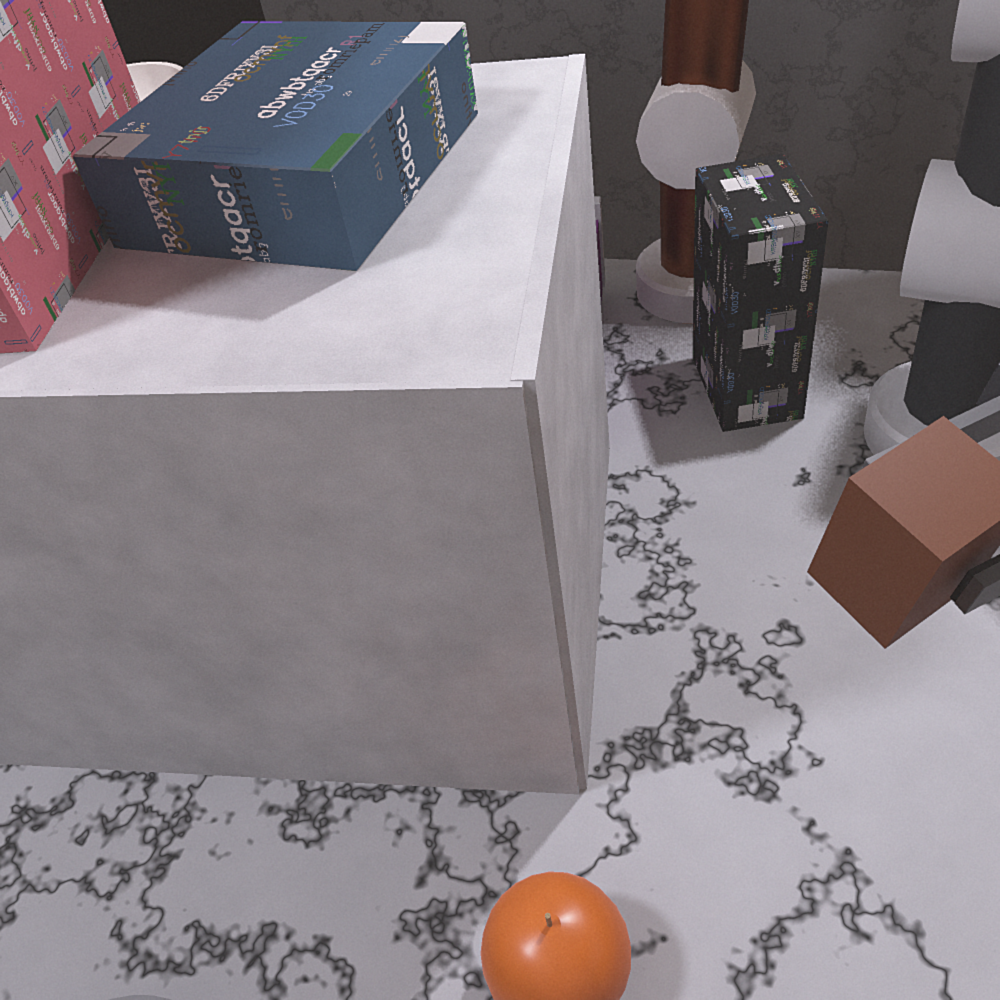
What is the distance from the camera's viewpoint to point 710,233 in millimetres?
688

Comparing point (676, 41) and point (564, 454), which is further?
point (676, 41)

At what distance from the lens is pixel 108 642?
505 mm

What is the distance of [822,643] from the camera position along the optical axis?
0.610m

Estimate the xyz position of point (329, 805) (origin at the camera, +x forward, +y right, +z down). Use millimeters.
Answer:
(575, -99, 178)

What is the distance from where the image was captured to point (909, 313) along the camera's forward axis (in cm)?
82.6

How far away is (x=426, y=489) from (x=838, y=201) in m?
0.804

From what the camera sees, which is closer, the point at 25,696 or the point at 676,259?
the point at 25,696

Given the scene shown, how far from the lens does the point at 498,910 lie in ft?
1.524

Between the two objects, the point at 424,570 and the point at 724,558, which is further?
the point at 724,558

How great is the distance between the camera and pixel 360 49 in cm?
46.8

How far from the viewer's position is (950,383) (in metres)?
0.649

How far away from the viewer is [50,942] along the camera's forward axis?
1.765 ft

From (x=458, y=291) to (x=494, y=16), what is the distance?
28.20 inches

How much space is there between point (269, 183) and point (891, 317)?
0.598 metres

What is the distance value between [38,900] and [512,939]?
288 millimetres

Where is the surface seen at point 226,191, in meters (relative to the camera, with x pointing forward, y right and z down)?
(0.410, -0.113, -0.128)
